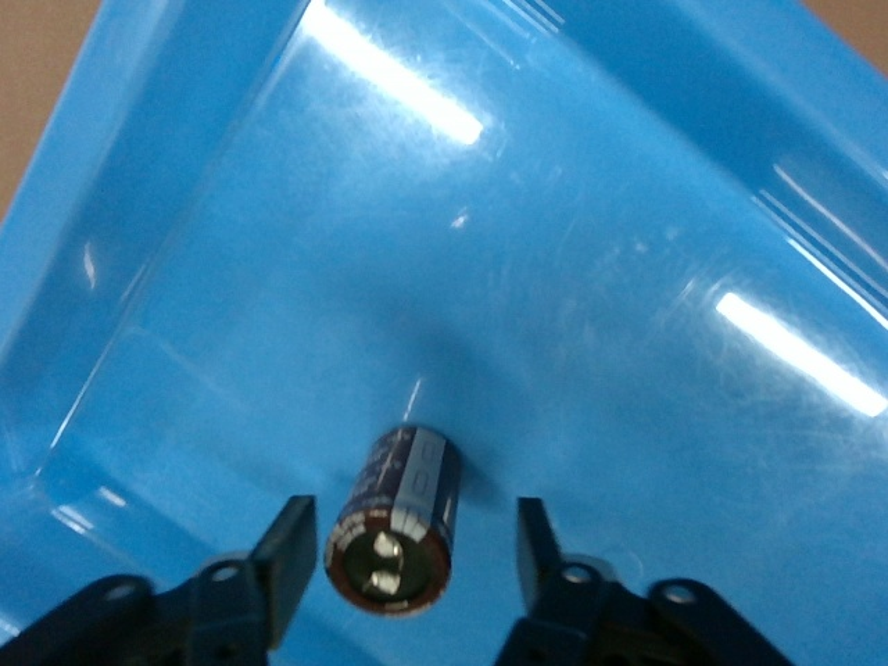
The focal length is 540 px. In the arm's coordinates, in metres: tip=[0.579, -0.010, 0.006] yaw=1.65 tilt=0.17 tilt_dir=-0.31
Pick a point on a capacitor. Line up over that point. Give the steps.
Capacitor: pixel (396, 521)
Going straight down, the gripper lands at: (414, 542)
Offset right in the picture ~ 0.001 m
Offset up in the picture ~ 0.028 m
Picture right, in the arm's axes = (cos(yaw), sin(yaw)) = (cos(1.65), sin(1.65)) = (-0.079, 0.997)
Picture up, in the arm's axes = (-sin(yaw), cos(yaw)) = (-0.997, -0.079)
Move = offset right * picture right + offset up * picture up = 0.001 * (-0.079, 0.997) + 0.028 * (-0.997, -0.079) = (-0.028, -0.001) m
New position = tip + move = (0.579, -0.010) + (-0.028, -0.001) = (0.551, -0.011) m
Distance to move = sqrt((-0.028)**2 + (-0.001)**2) = 0.028 m
Already lined up (within 0.02 m)? 0.028 >= 0.02, so no
